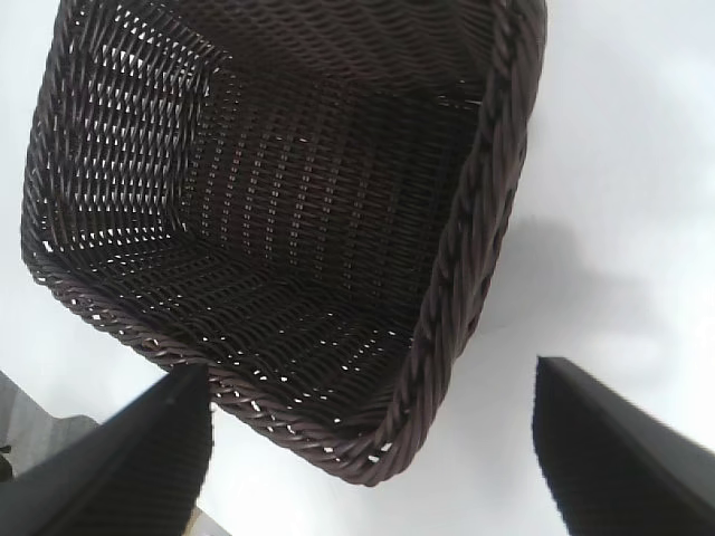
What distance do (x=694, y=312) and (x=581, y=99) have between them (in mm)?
99

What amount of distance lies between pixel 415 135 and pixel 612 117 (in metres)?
0.090

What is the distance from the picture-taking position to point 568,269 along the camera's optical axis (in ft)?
0.828

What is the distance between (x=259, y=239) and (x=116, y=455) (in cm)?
25.4

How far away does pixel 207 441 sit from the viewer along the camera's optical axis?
12.0cm

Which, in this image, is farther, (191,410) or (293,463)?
(293,463)

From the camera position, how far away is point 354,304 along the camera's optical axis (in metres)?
0.302

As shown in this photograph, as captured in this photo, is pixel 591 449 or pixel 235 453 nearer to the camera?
pixel 591 449

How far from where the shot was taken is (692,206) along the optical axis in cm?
23.1

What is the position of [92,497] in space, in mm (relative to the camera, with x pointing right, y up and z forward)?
(-34, -30, 75)

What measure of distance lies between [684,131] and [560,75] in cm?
5.6

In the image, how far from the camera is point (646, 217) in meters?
0.238

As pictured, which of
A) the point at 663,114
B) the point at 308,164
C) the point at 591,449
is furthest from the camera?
the point at 308,164

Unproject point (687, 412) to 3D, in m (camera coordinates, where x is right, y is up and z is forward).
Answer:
(0.129, -0.061, 0.232)

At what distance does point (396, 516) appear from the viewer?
0.289 m

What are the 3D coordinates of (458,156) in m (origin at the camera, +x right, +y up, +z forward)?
(0.047, 0.048, 0.278)

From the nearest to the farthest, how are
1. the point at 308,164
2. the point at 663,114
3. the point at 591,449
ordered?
the point at 591,449
the point at 663,114
the point at 308,164

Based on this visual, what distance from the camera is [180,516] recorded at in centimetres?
10.6

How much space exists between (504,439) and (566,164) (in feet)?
0.413

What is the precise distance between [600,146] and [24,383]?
43.9cm

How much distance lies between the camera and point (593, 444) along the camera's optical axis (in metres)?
0.095

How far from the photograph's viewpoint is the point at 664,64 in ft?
0.780

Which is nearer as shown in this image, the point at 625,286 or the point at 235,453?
the point at 625,286
